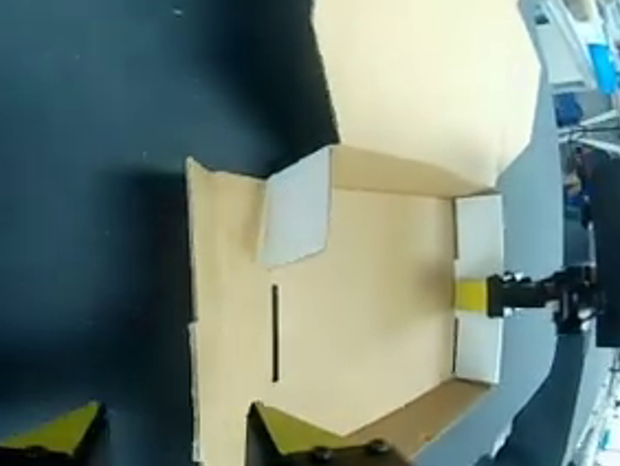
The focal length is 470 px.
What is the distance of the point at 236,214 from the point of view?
0.190 m

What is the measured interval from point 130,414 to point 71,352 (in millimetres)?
35

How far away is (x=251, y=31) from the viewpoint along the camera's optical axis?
0.202 meters

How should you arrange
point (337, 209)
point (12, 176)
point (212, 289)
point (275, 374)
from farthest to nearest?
point (337, 209) > point (275, 374) > point (212, 289) > point (12, 176)

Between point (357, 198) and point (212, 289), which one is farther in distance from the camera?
point (357, 198)

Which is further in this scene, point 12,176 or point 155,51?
point 155,51

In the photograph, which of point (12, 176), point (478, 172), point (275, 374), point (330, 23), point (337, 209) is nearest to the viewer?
point (12, 176)

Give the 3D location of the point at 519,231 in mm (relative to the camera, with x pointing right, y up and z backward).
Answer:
(241, 3, -488)

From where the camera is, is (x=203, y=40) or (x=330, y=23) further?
(x=203, y=40)

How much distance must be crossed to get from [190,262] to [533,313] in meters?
0.514

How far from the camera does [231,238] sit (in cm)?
18.8

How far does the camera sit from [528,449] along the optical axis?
1093 millimetres

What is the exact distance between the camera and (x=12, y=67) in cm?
12.4

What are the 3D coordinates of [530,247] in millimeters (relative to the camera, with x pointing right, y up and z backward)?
(275, -15, -524)

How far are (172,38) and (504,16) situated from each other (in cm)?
20.2

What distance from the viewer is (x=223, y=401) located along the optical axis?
7.08 inches

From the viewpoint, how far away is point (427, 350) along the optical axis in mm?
315

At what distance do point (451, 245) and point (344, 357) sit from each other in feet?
0.464

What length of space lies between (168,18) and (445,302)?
0.264 m

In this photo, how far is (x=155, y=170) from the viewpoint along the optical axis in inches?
6.44

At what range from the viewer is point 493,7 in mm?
232

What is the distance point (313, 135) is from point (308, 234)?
0.067 metres

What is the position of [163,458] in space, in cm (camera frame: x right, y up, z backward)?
(-5.5, -9.2, -16.4)
